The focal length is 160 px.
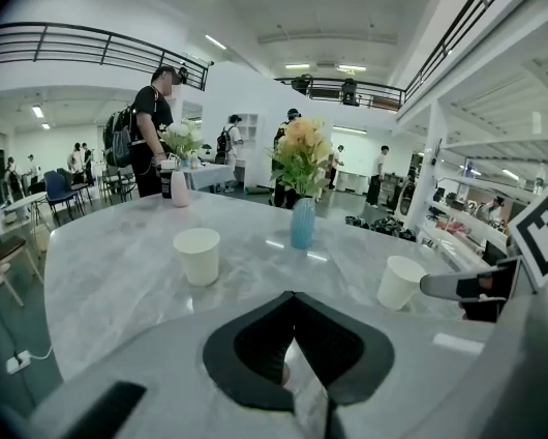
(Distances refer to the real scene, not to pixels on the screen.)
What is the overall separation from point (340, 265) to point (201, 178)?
4.567 feet

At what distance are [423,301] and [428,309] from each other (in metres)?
0.02

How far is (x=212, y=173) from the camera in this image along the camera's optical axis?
1.51 metres

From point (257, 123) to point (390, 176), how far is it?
4106mm

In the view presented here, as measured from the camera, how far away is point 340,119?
3.82 meters

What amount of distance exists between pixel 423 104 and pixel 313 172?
141.75 inches

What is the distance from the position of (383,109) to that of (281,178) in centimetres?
541.3

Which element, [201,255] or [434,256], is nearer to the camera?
[201,255]

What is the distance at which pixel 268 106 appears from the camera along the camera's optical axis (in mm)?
3179

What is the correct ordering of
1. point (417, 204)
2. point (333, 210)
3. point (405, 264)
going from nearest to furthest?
1. point (405, 264)
2. point (417, 204)
3. point (333, 210)

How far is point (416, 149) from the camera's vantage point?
11.437ft

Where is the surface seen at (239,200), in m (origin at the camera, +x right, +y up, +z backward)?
(-0.150, 0.082, -0.669)

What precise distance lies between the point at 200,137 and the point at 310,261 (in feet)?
1.82

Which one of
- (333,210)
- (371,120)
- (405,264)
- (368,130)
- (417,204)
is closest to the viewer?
(405,264)

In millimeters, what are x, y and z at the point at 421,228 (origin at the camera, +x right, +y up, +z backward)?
(2281, -156, -1817)

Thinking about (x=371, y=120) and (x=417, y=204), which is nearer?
(x=417, y=204)

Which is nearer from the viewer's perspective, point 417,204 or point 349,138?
point 417,204

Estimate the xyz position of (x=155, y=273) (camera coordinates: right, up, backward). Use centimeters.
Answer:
(-21.4, -9.7, -24.4)

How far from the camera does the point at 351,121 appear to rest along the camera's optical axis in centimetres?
375.0

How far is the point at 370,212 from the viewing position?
320.5 centimetres

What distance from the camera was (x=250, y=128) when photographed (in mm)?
3426

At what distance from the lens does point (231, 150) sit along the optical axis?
10.393 ft

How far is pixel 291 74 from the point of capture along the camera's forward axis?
4.28m
